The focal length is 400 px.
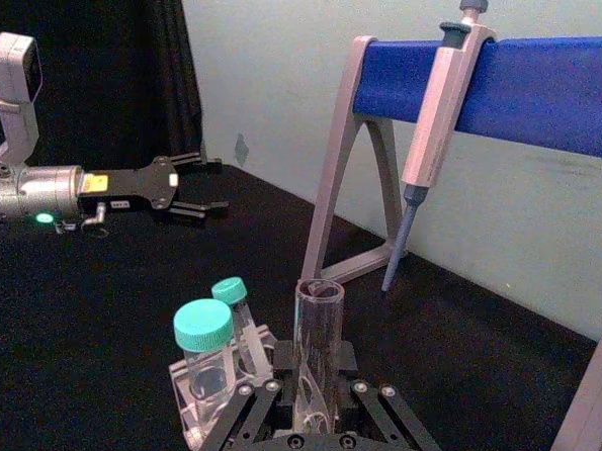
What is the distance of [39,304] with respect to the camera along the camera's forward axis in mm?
463

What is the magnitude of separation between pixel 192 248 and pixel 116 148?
55.4 cm

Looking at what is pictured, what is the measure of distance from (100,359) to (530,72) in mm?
433

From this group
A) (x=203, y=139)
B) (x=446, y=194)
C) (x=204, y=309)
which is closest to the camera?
(x=204, y=309)

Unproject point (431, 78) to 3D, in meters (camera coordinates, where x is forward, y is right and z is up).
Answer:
(0.294, 0.096, 0.109)

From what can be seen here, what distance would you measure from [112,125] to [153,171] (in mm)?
631

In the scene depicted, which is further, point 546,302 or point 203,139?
point 203,139

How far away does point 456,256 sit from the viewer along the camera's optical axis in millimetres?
497

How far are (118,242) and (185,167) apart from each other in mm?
227

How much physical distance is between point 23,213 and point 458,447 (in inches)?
17.35

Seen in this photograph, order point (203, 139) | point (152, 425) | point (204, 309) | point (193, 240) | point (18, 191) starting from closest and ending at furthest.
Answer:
point (204, 309) < point (152, 425) < point (18, 191) < point (193, 240) < point (203, 139)

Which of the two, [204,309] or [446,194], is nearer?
[204,309]

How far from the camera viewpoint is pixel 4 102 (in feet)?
1.04

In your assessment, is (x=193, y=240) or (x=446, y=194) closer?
(x=446, y=194)

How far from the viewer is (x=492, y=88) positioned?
288 mm

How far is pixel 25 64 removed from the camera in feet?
1.00

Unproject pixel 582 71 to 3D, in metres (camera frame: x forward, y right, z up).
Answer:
(0.244, 0.172, 0.094)

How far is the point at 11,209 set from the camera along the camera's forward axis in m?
0.39

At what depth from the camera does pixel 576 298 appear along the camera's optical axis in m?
0.40

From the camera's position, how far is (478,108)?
0.30 metres

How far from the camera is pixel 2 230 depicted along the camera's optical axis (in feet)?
2.16

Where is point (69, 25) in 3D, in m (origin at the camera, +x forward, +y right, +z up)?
(0.849, -0.502, 0.433)

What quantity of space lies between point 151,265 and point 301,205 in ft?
0.94
